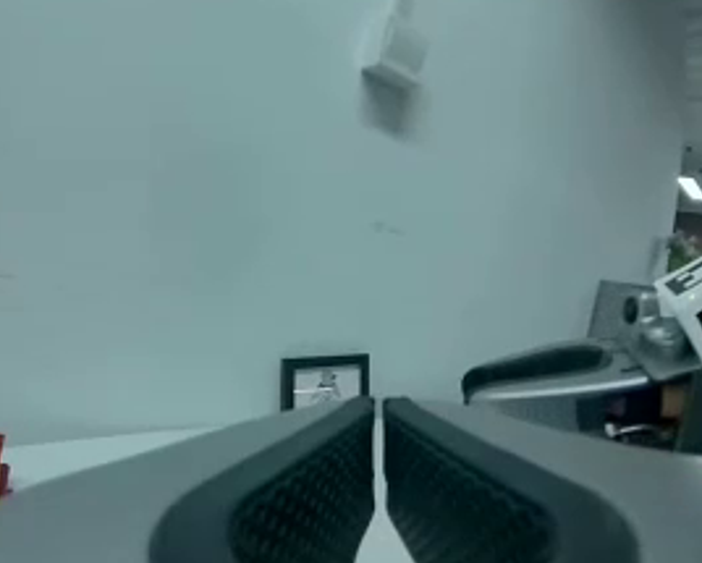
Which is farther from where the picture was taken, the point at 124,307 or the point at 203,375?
the point at 203,375

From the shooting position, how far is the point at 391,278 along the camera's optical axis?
0.659m

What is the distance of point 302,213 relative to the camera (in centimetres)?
53.9

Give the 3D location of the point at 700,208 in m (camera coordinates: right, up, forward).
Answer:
(4.478, 0.771, 3.978)

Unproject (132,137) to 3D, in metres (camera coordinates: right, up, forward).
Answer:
(-0.250, 0.156, 0.395)

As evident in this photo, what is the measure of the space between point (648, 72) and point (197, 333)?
1.765 m

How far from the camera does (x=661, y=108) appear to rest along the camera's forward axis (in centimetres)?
132.9

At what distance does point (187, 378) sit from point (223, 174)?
27.0cm

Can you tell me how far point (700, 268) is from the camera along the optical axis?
7.84 inches

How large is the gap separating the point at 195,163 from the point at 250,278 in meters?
0.166

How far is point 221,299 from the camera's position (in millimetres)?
506

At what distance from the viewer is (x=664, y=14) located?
125.1cm

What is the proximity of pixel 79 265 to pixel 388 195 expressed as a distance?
442mm

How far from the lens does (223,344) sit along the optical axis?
20.62 inches

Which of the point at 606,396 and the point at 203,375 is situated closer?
the point at 606,396

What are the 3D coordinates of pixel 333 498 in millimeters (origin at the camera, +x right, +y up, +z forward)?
(-4, -52, 91)

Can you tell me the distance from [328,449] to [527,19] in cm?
96.0

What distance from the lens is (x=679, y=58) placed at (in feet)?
4.743

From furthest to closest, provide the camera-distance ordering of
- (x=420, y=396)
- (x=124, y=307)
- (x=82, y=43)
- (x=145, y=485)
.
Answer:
1. (x=420, y=396)
2. (x=124, y=307)
3. (x=82, y=43)
4. (x=145, y=485)

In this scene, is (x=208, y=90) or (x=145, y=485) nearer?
(x=145, y=485)

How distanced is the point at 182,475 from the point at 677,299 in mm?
238

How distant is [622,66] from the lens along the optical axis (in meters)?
1.025

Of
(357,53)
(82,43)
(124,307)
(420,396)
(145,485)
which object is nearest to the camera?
(145,485)
